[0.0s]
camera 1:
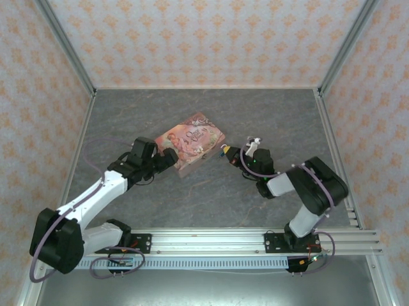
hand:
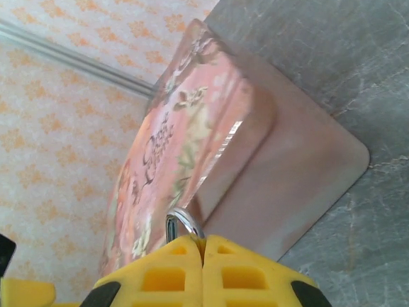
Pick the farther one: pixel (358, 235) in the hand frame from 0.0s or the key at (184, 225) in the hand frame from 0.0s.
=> pixel (358, 235) in the hand frame from 0.0s
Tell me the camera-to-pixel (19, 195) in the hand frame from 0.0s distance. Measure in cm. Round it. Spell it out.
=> sixty-five centimetres
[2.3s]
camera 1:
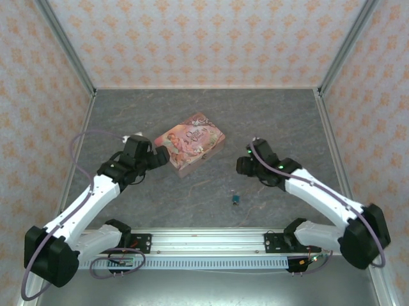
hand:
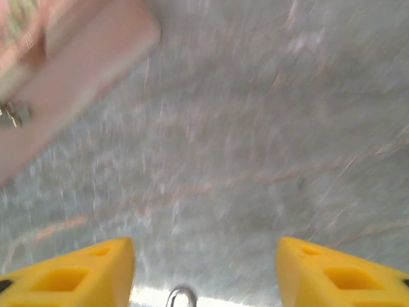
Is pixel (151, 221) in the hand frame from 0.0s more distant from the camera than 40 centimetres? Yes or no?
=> no
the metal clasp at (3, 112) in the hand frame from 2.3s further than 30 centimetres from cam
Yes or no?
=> no
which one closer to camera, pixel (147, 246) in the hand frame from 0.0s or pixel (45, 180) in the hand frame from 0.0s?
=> pixel (147, 246) in the hand frame from 0.0s
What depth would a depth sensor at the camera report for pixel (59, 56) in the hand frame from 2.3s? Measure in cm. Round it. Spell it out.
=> eighteen centimetres
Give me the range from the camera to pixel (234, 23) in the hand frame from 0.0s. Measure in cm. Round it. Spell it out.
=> thirty-nine centimetres
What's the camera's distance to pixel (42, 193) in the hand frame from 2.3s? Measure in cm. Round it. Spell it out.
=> twenty-five centimetres
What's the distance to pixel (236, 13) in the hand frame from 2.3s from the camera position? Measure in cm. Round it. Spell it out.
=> twenty-two centimetres
